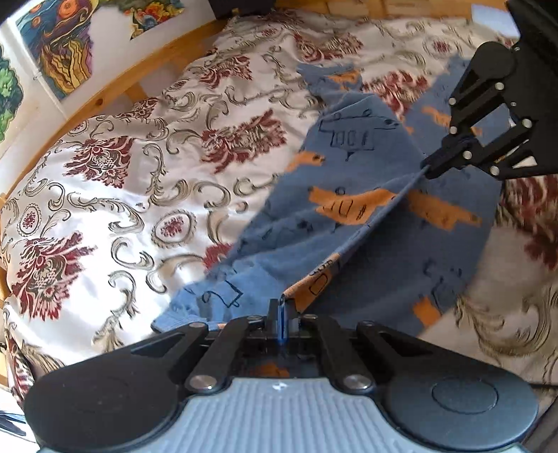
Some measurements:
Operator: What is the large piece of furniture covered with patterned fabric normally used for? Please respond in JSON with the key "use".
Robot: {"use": "sleeping or resting"}
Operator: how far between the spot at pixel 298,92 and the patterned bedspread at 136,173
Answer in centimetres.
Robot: about 34.6 cm
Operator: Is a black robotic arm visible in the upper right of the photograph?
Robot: Yes, it is visible.
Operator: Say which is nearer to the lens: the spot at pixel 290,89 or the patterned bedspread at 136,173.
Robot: the patterned bedspread at 136,173
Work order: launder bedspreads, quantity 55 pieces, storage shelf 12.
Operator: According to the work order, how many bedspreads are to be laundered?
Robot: The work order specifies 55 pieces.
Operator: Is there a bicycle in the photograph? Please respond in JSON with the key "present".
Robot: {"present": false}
